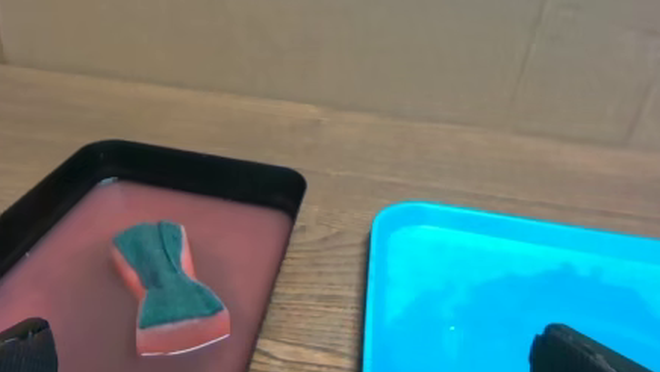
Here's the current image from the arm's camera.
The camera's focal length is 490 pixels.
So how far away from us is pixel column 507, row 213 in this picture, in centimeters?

roughly 45.3 centimeters

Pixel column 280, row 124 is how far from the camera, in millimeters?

roughly 553 millimeters

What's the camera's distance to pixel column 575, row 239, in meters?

roughly 0.412 meters

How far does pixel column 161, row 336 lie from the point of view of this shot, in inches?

roughly 10.5 inches

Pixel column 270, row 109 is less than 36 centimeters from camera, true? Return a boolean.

false

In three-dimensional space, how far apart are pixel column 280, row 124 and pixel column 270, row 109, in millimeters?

roughly 43 millimeters

